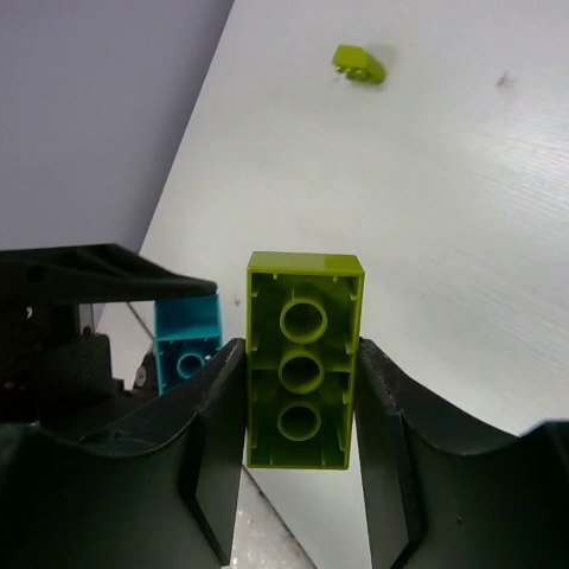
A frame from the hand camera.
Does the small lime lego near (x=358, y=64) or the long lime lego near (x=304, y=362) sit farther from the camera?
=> The small lime lego
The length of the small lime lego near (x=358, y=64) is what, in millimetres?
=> 55 mm
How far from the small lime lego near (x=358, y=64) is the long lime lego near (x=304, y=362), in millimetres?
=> 378 mm
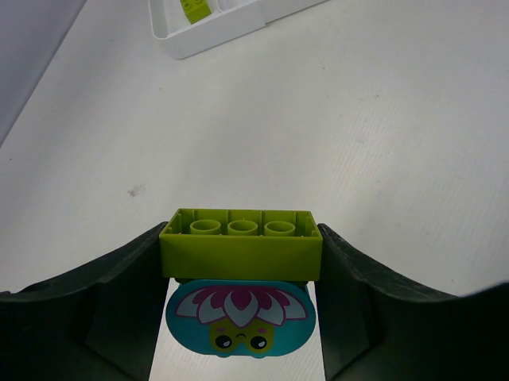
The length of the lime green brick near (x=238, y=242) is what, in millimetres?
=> 62 mm
